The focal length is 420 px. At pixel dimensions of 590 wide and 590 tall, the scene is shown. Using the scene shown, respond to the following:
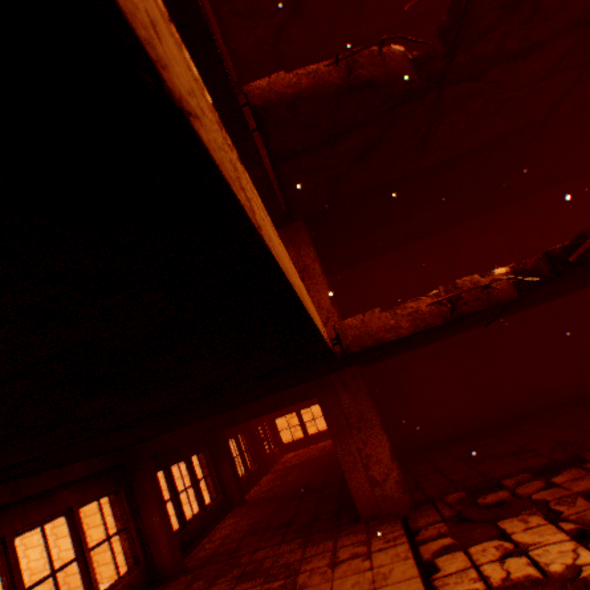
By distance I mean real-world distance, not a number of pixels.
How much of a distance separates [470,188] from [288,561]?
8865 mm

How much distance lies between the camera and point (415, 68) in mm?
5962

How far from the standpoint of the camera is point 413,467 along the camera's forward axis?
9.94m

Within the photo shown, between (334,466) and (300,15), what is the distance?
39.1ft

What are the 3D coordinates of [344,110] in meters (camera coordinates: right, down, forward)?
(0.61, -2.33, 5.84)

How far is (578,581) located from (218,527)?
28.4ft

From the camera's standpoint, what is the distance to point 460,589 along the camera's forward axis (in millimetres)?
4338

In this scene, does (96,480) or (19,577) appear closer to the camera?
(19,577)

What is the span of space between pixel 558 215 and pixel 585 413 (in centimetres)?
587

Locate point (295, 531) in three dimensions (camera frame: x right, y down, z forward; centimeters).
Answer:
(0, 469, 794)

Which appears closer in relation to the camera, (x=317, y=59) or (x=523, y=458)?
(x=523, y=458)

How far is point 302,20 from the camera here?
8256mm

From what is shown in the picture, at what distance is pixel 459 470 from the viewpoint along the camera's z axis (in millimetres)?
8476

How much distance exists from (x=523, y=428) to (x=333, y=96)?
884 cm

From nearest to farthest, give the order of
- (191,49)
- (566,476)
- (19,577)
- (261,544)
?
1. (191,49)
2. (19,577)
3. (566,476)
4. (261,544)

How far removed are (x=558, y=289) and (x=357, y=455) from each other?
4.62 meters

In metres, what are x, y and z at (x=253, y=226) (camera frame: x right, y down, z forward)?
(-0.07, -0.11, 0.72)

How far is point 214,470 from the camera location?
1241 cm

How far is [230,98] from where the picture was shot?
190 inches

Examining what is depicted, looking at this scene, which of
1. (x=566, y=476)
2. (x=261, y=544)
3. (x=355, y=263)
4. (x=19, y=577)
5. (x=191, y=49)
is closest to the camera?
(x=191, y=49)

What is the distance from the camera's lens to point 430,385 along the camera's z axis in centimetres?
1235

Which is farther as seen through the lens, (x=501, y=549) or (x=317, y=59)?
(x=317, y=59)

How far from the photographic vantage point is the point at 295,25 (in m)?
8.31
